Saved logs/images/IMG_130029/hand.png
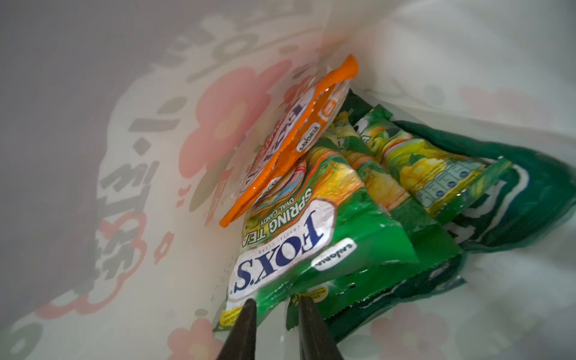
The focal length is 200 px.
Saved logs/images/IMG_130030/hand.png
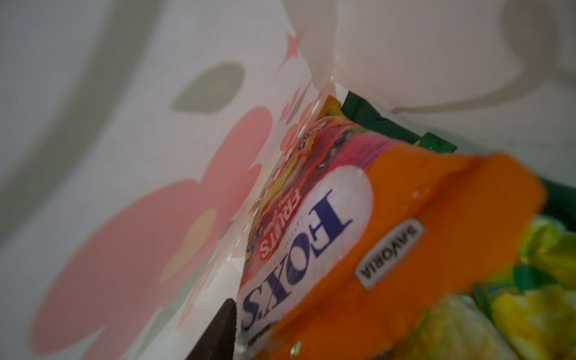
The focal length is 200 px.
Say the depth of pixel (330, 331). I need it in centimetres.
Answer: 6.4 cm
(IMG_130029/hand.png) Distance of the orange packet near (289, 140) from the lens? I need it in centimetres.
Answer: 14.7 cm
